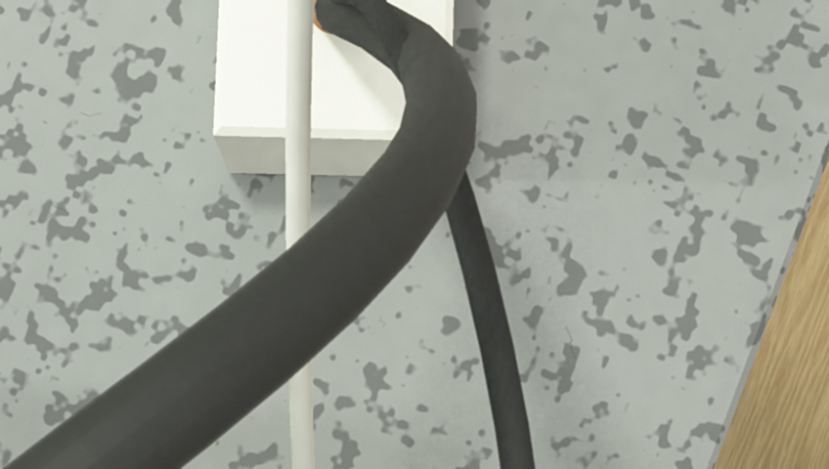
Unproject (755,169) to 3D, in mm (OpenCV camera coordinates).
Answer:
(93, -18, 556)

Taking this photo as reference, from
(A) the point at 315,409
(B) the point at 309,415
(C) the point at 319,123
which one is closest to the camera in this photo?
(B) the point at 309,415

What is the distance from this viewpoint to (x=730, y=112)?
0.559 m

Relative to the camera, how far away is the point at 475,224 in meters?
0.358

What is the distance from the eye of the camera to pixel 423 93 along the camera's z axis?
339mm

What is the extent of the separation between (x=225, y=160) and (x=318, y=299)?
11.44 inches

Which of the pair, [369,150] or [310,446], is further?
[369,150]

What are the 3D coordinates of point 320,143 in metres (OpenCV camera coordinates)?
(-0.024, -0.023, 0.517)

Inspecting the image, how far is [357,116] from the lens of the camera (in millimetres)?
511

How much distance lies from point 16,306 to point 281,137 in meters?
0.094

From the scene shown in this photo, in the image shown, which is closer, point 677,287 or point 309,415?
point 309,415

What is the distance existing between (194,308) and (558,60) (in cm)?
12.1

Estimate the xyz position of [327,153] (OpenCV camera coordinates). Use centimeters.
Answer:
(-2.3, -2.1, 52.9)

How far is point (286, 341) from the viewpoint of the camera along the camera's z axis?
24.6 centimetres

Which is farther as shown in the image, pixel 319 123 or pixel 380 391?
pixel 380 391

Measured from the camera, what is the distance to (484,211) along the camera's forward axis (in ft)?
1.818

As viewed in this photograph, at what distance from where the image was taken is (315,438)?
21.35 inches

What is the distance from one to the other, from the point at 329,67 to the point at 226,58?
0.086 feet

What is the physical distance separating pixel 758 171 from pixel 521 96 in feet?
0.223

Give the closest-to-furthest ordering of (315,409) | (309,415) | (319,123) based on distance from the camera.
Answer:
(309,415) < (319,123) < (315,409)

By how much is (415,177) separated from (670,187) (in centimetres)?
27.6

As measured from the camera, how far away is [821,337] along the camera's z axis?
1.205 m

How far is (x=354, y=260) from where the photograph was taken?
26.1 cm
